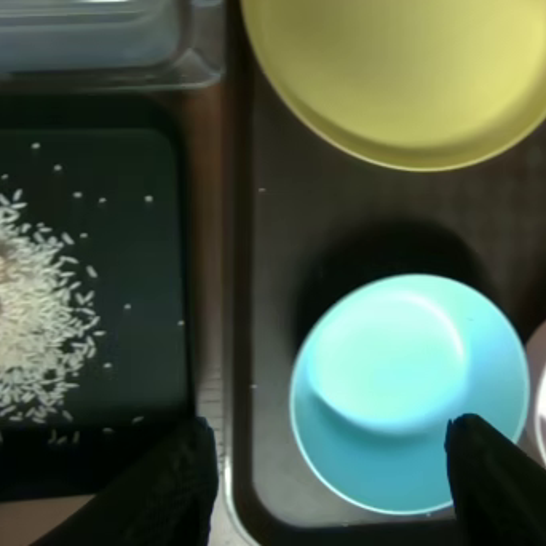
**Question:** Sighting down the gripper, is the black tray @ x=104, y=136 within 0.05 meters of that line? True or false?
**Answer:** false

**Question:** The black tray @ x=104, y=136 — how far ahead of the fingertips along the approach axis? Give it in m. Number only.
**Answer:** 0.197

